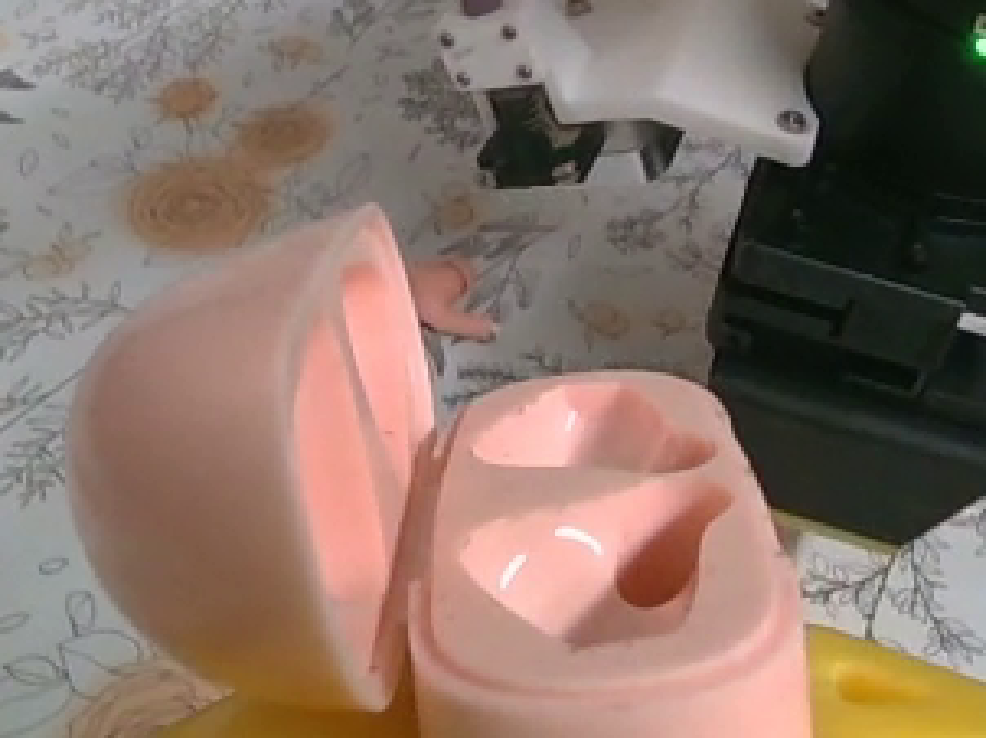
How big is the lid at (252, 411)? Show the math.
Physical size ~ 2.5 cm
Opposite edges: (216, 681), (276, 241)
Size in pixels = sqrt((276 - 216)**2 + (681 - 241)**2) = 444 px
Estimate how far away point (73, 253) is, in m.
0.365
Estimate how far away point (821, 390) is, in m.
0.253
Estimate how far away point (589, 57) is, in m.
0.265
